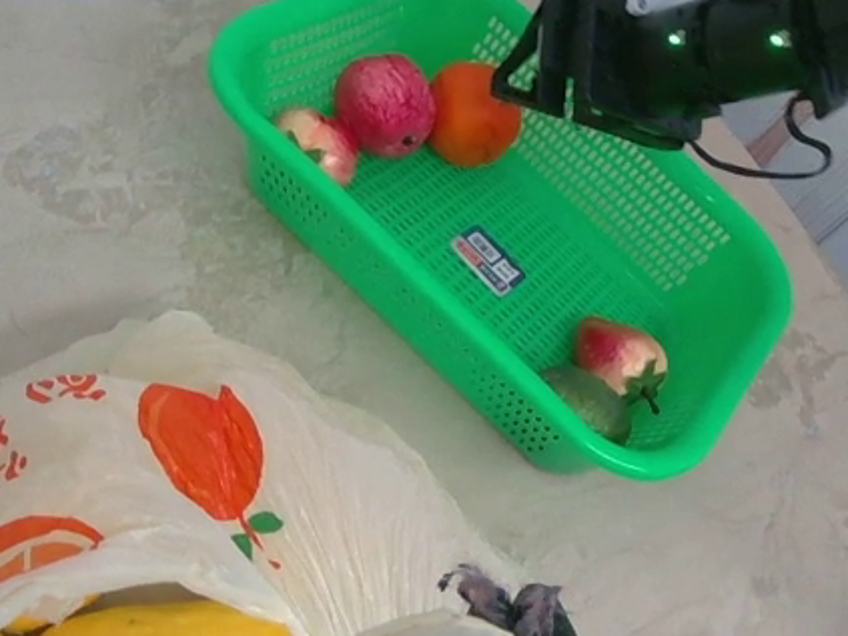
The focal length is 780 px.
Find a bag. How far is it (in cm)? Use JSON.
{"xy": [159, 454], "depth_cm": 25.3}
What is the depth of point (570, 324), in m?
0.58
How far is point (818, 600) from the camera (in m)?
0.56
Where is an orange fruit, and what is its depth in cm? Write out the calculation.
Location: (476, 129)
Opposite edges: (476, 63), (476, 165)
Span in pixels = 165 − 63 = 102 px
Actual span ≈ 7.2 cm
Depth = focal length × actual span / span in pixels = 780 × 7.2 / 102 = 55.1 cm
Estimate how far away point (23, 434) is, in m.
0.24
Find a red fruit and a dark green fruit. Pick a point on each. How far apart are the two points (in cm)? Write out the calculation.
Red fruit: pixel (385, 107), depth ≈ 52.3 cm
Dark green fruit: pixel (582, 390), depth ≈ 48.2 cm
Gap in the image plane ≈ 22.6 cm
Depth gap = 52.3 − 48.2 = 4.1 cm
Distance = √(gap in the image plane² + depth gap²) = √(22.6² + 4.1²) = 23.0 cm
